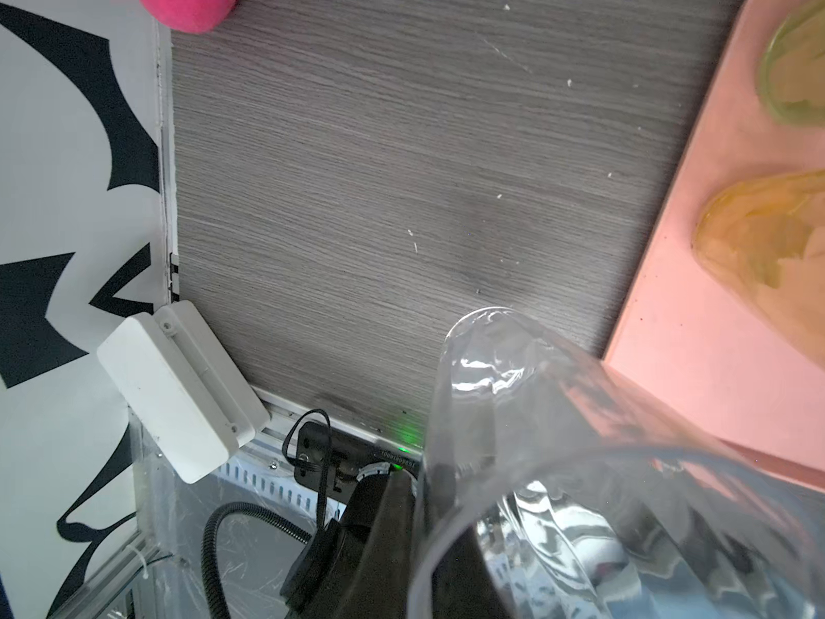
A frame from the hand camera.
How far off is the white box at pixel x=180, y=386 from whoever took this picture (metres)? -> around 0.286 m
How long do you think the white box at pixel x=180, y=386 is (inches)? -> around 5.3 in
